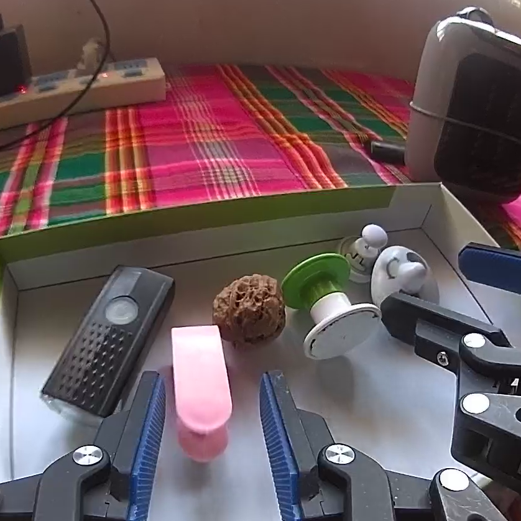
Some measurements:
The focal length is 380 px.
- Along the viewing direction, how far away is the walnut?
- Close to 0.138 m.
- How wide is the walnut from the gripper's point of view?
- Close to 0.028 m.
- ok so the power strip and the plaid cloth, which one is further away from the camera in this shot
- Farther: the power strip
